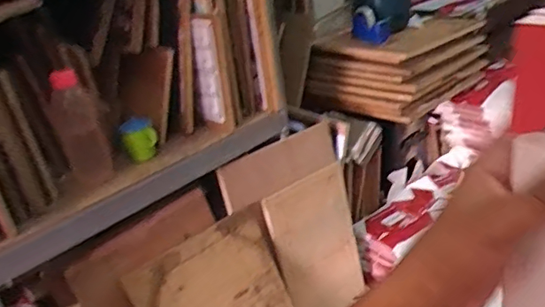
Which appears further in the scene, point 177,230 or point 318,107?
point 318,107

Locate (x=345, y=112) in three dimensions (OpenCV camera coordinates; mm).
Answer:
(257, -143, 1752)

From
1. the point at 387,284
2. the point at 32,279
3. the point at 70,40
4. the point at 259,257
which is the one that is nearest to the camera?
the point at 387,284

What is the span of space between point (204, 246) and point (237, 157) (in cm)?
26.6

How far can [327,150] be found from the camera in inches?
63.24

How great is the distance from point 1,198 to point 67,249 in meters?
0.18

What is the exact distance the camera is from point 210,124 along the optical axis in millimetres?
1411

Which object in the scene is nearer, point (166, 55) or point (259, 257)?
point (166, 55)

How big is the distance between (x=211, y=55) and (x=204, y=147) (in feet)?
0.79

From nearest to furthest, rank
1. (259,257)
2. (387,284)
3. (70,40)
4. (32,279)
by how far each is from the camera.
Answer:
1. (387,284)
2. (32,279)
3. (70,40)
4. (259,257)

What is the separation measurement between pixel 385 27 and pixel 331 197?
23.48 inches

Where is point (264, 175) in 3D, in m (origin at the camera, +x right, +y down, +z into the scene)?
(-0.026, 0.068, 1.531)

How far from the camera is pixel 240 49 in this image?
1337mm

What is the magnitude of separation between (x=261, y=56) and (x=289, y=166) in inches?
14.73

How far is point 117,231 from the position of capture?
48.49 inches

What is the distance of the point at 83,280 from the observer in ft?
4.03

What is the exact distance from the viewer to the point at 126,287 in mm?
1264

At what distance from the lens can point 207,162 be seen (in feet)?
4.46

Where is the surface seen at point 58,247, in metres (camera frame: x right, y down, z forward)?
(-0.477, 0.210, 1.130)

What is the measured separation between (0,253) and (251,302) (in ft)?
2.18

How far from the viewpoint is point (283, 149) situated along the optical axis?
153.7cm

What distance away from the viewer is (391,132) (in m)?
1.81

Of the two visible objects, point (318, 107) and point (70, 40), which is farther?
point (318, 107)
